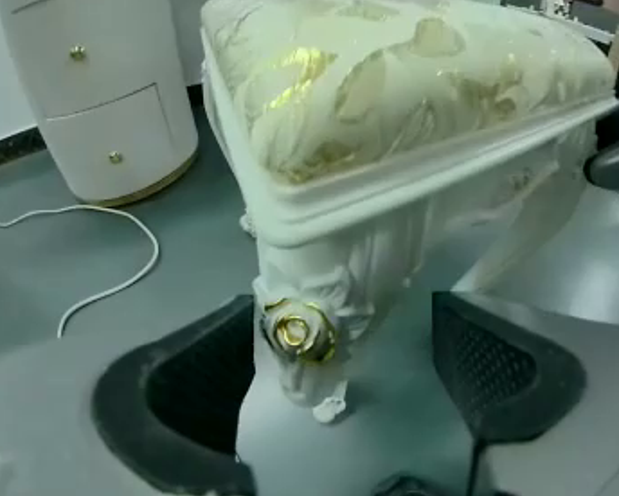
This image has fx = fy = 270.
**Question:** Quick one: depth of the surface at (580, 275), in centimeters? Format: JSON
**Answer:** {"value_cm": 48.7}

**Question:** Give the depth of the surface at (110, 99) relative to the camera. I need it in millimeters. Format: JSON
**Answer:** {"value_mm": 436}

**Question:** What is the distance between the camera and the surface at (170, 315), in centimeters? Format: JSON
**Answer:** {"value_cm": 47.6}

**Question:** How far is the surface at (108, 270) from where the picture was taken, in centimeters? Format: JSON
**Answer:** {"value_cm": 52.4}

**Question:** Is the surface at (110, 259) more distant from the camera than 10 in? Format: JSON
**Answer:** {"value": true}

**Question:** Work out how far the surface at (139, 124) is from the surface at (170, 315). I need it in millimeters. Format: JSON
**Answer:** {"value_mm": 402}

